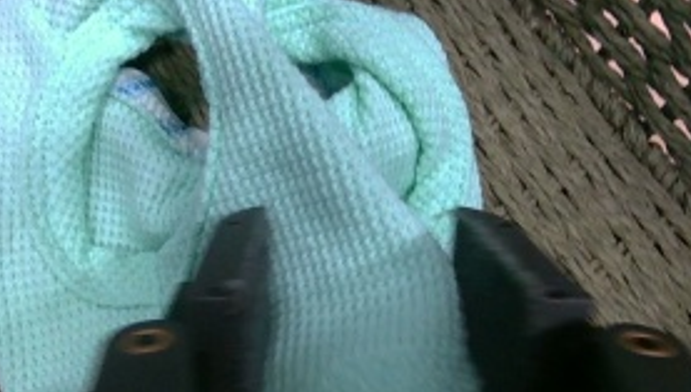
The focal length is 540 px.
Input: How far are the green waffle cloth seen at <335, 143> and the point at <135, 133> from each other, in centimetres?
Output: 5.3 cm
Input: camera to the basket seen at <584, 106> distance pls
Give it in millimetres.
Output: 166 mm
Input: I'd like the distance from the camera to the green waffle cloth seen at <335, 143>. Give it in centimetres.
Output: 9.5 cm
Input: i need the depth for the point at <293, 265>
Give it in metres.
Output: 0.095 m
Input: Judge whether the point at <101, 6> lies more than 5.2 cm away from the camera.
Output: yes
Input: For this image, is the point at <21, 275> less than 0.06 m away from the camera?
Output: no
